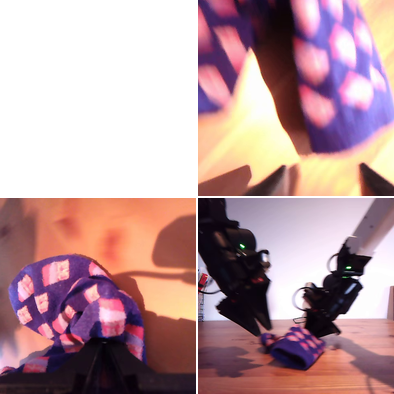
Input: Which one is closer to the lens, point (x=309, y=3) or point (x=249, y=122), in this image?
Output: Point (x=309, y=3).
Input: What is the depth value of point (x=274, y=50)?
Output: ~0.189 m.
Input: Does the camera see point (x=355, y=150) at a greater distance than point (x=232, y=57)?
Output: Yep.
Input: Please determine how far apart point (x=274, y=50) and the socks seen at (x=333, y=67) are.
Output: ~0.047 m.
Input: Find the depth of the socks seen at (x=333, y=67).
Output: ~0.164 m.
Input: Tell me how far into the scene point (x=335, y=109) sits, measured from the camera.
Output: ~0.167 m.
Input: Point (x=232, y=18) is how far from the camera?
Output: ~0.170 m.
